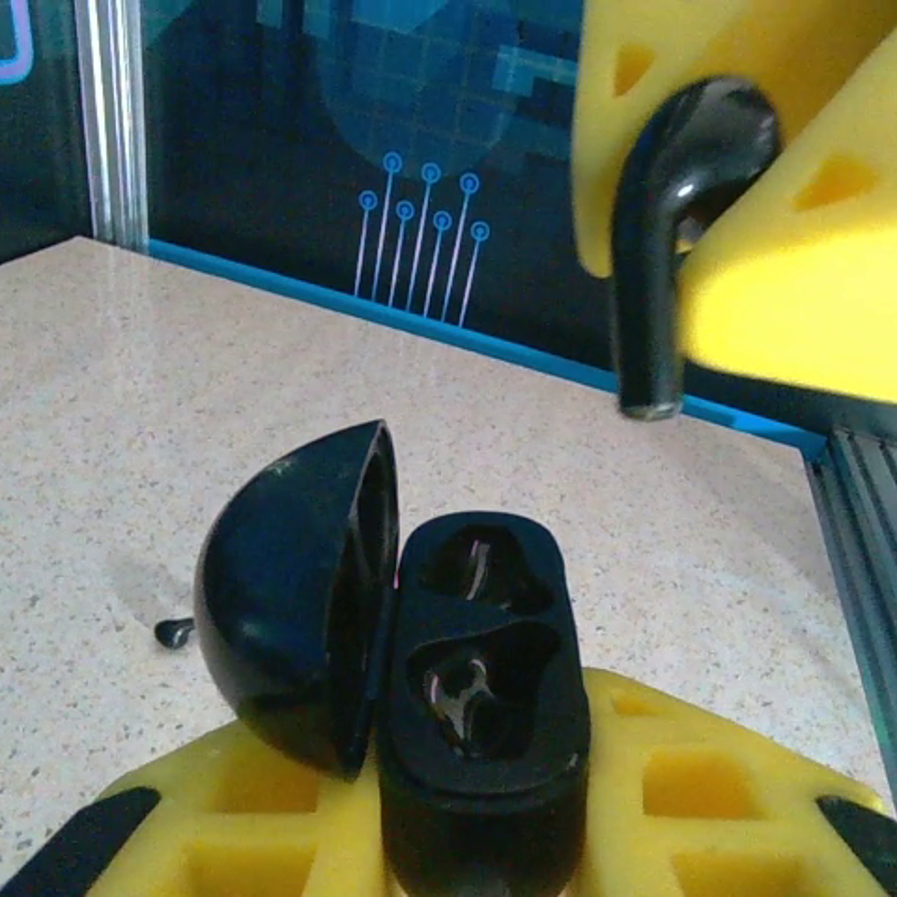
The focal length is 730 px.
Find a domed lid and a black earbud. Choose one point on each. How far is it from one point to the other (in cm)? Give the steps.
Domed lid: pixel (298, 595), depth ~ 6.1 cm
Black earbud: pixel (677, 210), depth ~ 6.4 cm
Difference in the image plane ~ 4.7 cm
Depth difference = 6.4 - 6.1 = 0.3 cm
Straight-line distance = sqrt(difference in the image plane**2 + depth difference**2) = sqrt(4.7**2 + 0.3**2) = 4.7 cm
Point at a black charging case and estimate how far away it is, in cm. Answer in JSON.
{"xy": [484, 696], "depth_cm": 7.3}
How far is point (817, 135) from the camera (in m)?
0.06
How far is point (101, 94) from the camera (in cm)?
65.4
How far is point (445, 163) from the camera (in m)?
0.65
